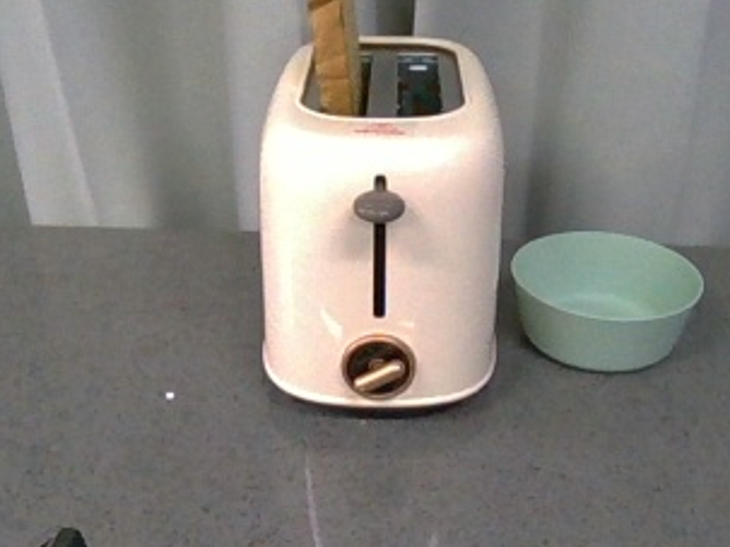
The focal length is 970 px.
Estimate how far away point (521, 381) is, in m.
0.584
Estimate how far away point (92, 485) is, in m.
0.493
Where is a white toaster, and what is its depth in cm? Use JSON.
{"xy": [379, 203], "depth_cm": 44.3}
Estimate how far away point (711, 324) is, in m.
0.655
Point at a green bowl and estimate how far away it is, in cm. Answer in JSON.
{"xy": [589, 328], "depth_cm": 56.8}
